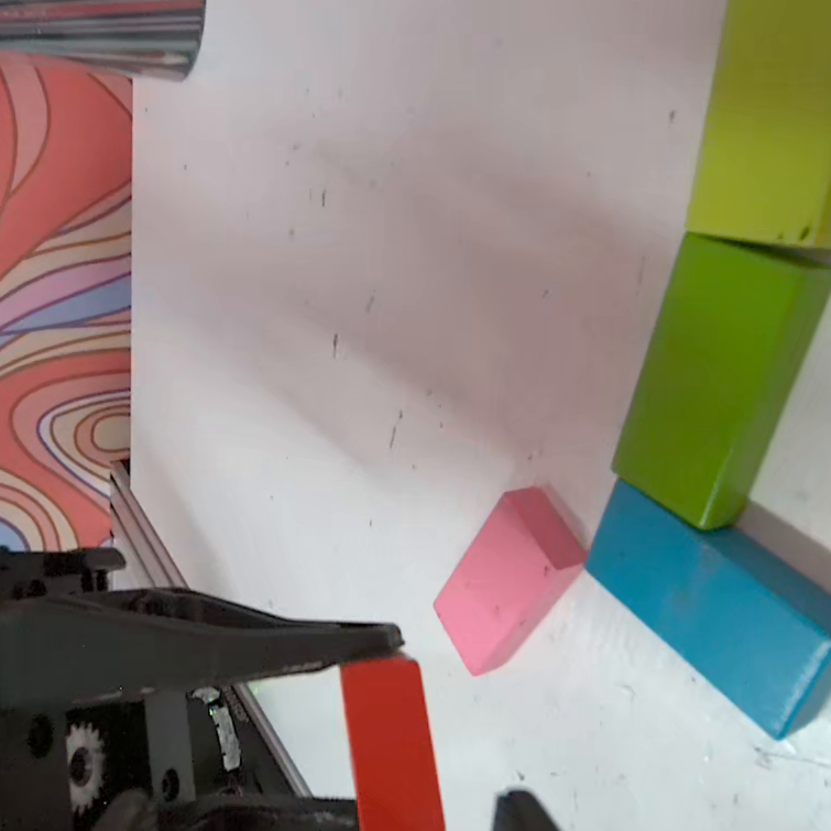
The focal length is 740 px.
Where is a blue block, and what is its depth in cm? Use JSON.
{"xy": [758, 630], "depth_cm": 16.6}
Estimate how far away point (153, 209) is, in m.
0.547
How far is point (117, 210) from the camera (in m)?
0.646
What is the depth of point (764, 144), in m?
0.154
